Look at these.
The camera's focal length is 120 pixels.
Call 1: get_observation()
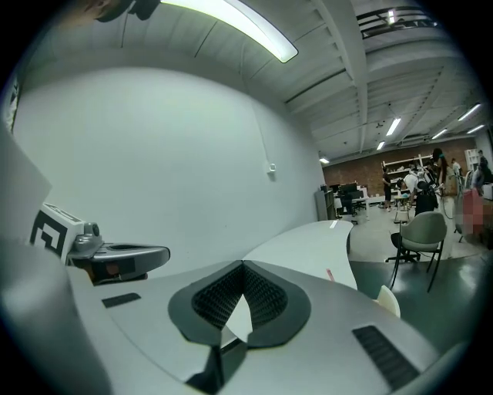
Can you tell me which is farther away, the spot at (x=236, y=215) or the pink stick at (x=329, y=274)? the spot at (x=236, y=215)
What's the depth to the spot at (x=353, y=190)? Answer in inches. 117.3 inches
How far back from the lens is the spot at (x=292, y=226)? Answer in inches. 44.2 inches
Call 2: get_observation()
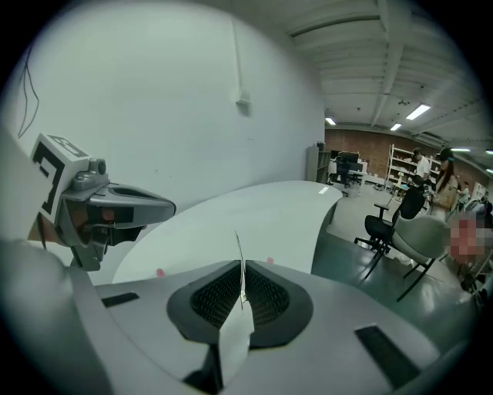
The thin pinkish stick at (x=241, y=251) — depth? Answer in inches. 11.9 inches
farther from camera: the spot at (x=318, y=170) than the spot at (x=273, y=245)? yes
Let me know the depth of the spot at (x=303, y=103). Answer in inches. 40.2 inches
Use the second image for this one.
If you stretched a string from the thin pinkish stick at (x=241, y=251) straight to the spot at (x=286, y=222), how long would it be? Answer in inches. 7.8 inches
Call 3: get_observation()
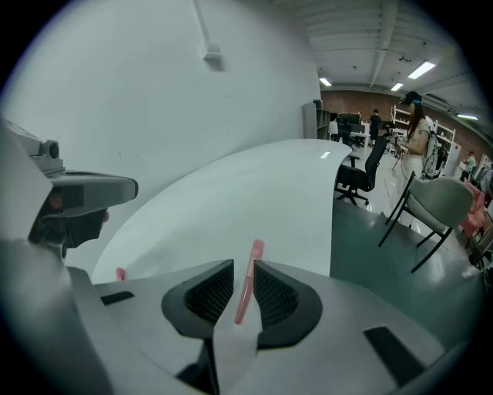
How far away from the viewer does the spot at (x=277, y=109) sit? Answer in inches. 30.2 inches
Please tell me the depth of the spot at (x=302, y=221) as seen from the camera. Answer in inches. 7.2 inches
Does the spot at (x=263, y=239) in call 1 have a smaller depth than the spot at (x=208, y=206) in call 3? no
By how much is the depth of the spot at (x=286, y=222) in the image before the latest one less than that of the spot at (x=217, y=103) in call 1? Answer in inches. 11.7 inches
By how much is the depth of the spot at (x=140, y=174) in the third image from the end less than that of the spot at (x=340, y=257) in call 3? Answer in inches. 11.8 inches
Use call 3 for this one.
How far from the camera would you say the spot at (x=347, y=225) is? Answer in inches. 35.5 inches
